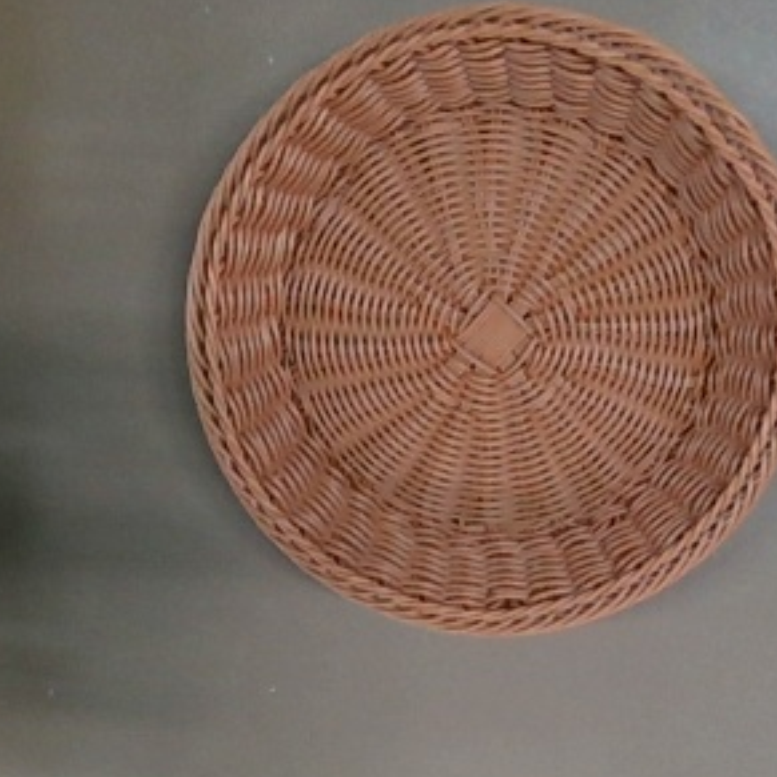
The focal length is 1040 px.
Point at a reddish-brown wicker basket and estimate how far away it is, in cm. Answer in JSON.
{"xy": [500, 287], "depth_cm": 51.6}
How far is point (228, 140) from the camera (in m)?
0.518
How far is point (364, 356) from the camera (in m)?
0.534
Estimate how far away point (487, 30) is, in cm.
44.8
